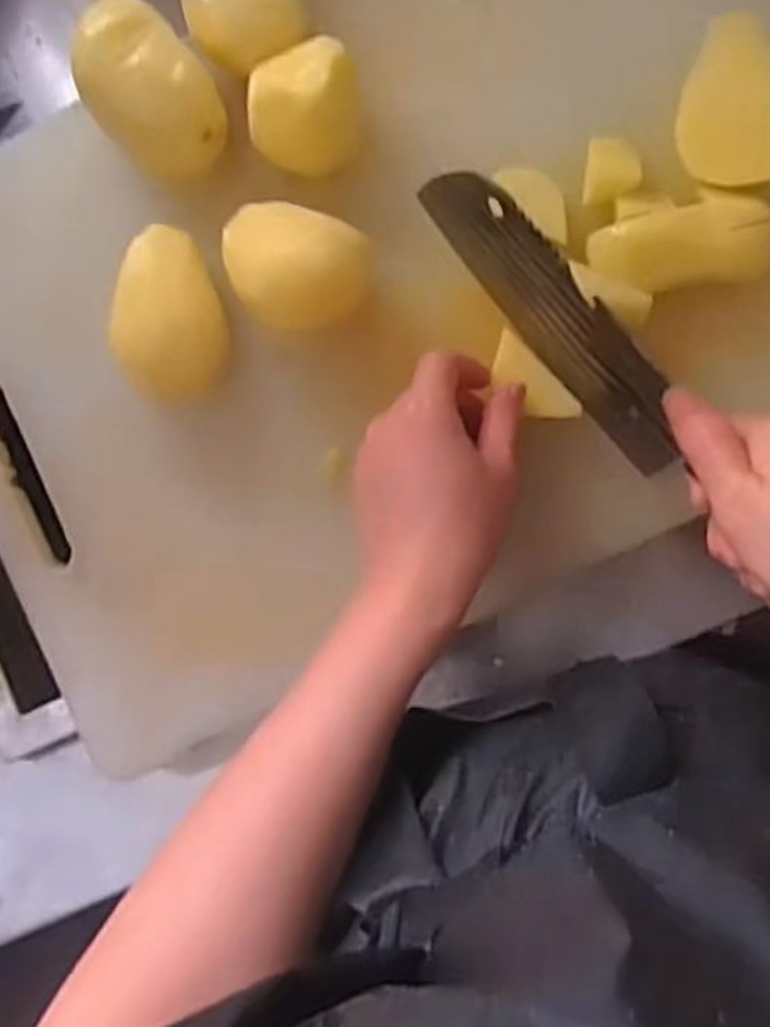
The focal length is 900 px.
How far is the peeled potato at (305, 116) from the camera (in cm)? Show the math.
Edge pixels: (313, 36), (313, 178)
Real size ~ 6.9 cm
Size in the image = 178 - 36 = 142 px
Depth = focal length * real size / size in the image = 900 * 6.9 / 142 = 43.7 cm
